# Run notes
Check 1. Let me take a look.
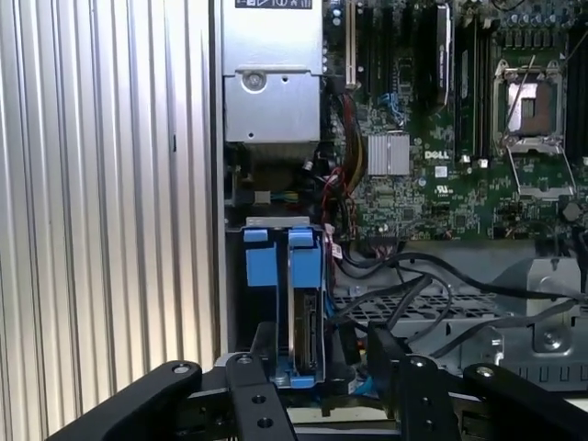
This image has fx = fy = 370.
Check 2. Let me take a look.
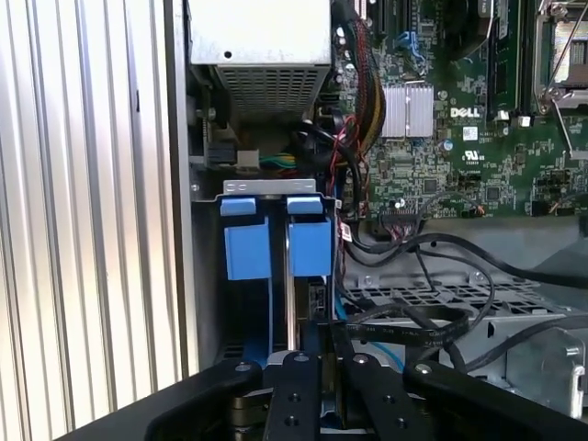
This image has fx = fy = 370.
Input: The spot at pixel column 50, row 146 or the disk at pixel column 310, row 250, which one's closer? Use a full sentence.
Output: Between the disk at pixel column 310, row 250 and the spot at pixel column 50, row 146, the one that comes first in depth is the disk at pixel column 310, row 250.
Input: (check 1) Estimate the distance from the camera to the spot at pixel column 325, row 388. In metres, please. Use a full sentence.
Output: The depth of the spot at pixel column 325, row 388 is 0.255m.
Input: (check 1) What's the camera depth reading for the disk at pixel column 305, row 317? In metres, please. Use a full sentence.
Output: Along the camera's viewing axis, the disk at pixel column 305, row 317 is 0.255m out.
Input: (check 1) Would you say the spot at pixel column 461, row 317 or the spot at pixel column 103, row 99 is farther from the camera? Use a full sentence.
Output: Of the spot at pixel column 461, row 317 and the spot at pixel column 103, row 99, the one sitting further away is the spot at pixel column 103, row 99.
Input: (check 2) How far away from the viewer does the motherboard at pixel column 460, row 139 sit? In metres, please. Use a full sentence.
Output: From where the picture was taken, the motherboard at pixel column 460, row 139 is about 0.317m away.
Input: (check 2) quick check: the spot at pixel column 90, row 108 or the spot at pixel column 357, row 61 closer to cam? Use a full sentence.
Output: Comparing the spot at pixel column 90, row 108 with the spot at pixel column 357, row 61, the nearer to the camera is the spot at pixel column 357, row 61.
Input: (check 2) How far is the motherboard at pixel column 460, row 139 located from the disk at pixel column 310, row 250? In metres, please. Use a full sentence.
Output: The straight-line distance between the motherboard at pixel column 460, row 139 and the disk at pixel column 310, row 250 is 0.220m.
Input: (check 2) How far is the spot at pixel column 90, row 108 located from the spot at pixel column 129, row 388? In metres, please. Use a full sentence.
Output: Measured point to point, the spot at pixel column 90, row 108 and the spot at pixel column 129, row 388 are 0.253m apart.
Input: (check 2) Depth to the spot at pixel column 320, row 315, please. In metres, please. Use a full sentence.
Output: The estimated depth of the spot at pixel column 320, row 315 from the camera is 0.180m.
